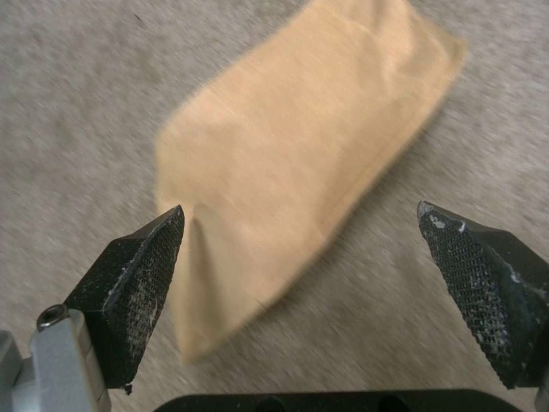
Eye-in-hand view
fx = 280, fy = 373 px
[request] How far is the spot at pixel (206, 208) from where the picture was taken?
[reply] Maybe 14.9 centimetres.
